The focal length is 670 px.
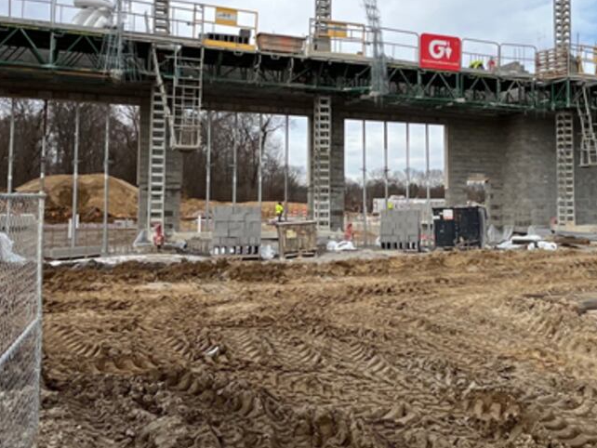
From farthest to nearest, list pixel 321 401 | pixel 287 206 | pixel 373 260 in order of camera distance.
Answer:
pixel 287 206, pixel 373 260, pixel 321 401

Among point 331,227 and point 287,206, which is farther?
point 287,206

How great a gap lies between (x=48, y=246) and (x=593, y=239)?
1904 centimetres

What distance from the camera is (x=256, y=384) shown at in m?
7.27

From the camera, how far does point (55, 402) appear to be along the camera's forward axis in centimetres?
701

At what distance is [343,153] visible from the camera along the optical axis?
2576 centimetres

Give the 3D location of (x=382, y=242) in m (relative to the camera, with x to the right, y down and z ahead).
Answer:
(2.83, 0.53, 22.30)

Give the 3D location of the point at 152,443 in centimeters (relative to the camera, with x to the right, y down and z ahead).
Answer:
(-117, 176, 585)

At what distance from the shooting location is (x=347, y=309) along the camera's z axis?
38.1 ft

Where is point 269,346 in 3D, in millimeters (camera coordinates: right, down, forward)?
(-345, 1534, 8973)

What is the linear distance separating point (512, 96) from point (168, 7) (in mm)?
14182

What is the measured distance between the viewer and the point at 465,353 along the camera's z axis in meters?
8.56

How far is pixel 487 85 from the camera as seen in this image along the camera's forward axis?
2682cm

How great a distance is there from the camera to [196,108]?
2202 cm

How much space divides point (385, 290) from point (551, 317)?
384 cm

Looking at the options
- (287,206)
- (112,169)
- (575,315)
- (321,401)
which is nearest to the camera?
(321,401)

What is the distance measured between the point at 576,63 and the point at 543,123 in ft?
10.1

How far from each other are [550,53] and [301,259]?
16516 mm

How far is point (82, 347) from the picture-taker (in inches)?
358

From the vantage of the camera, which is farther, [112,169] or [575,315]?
[112,169]

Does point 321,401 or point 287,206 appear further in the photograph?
point 287,206

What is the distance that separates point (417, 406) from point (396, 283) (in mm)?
7861

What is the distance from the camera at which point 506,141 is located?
2994 cm
